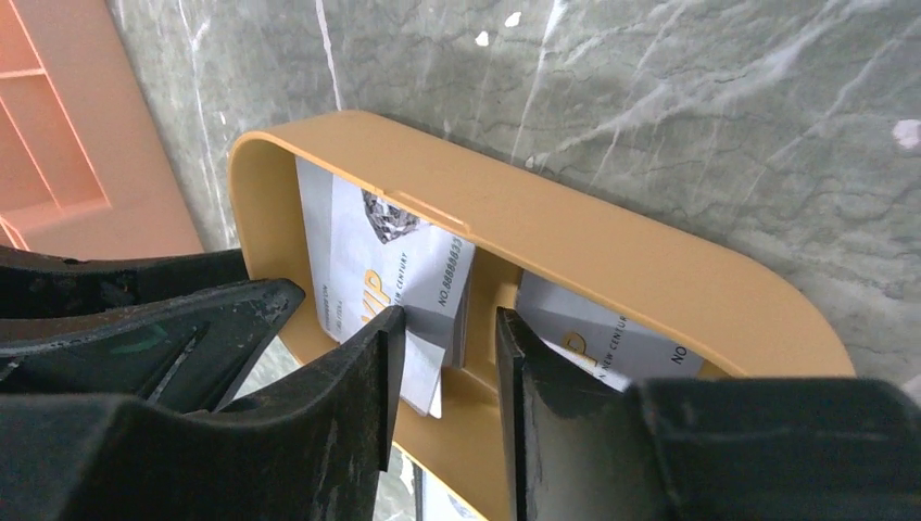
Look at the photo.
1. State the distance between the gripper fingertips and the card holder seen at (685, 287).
76 millimetres
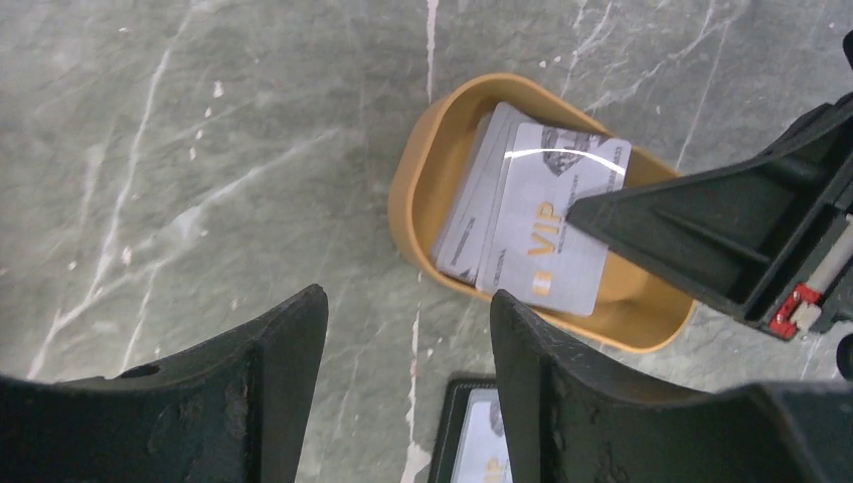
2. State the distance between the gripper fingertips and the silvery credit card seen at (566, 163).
107 millimetres
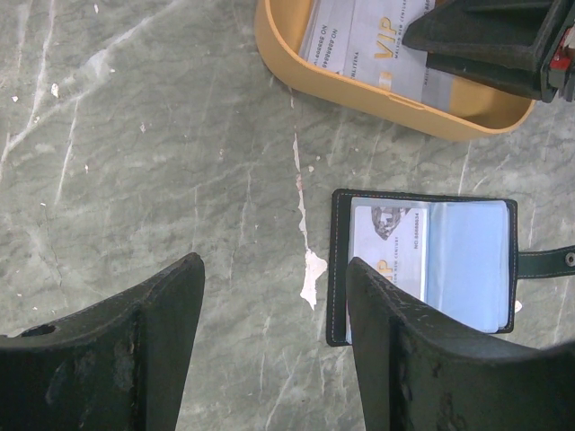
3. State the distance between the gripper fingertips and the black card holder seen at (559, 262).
285 millimetres
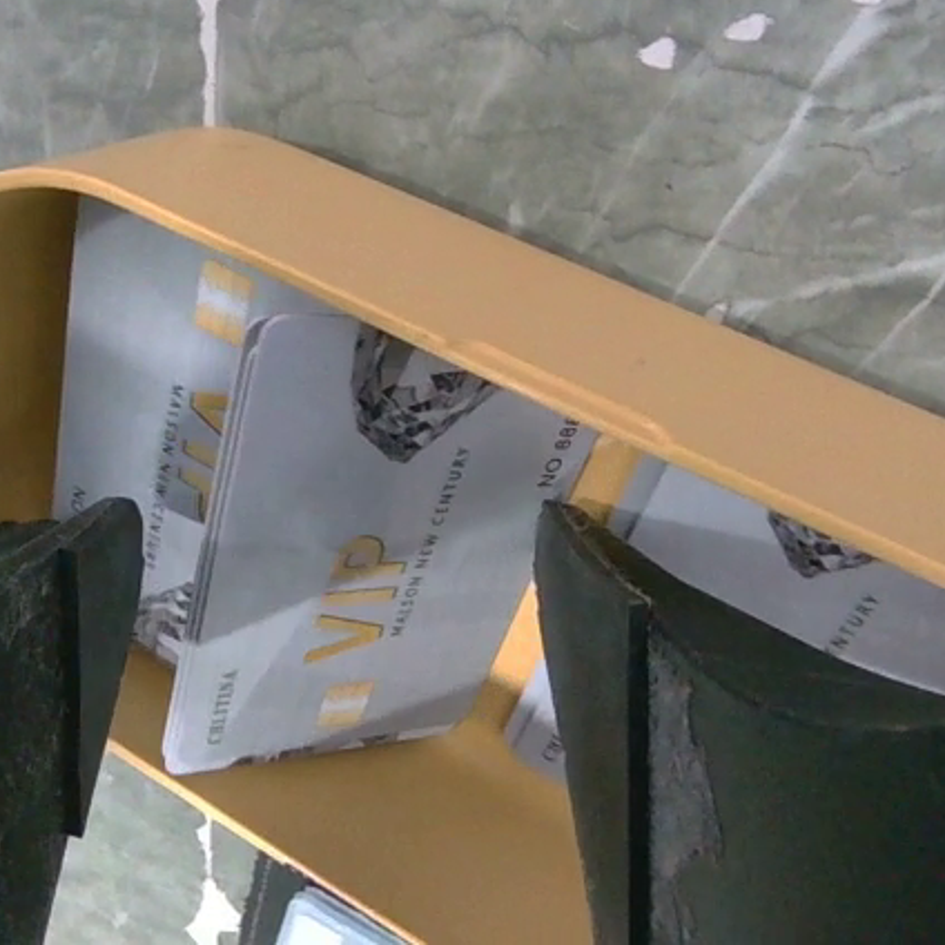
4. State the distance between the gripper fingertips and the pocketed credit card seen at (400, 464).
16 millimetres
